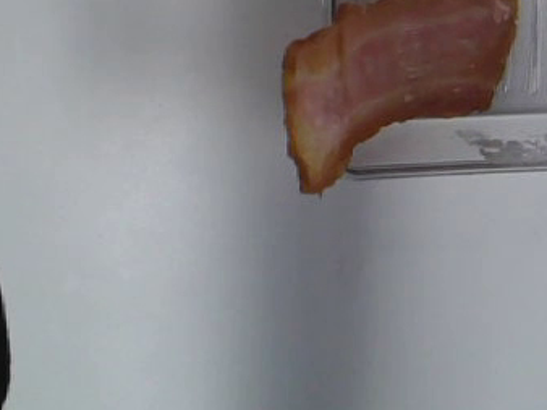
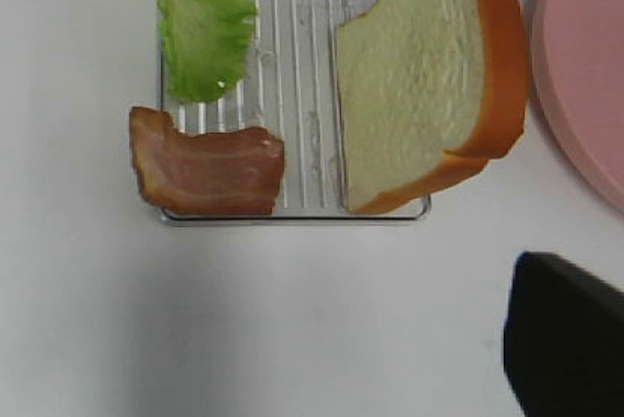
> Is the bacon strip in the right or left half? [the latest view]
left
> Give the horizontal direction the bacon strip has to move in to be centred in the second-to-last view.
left
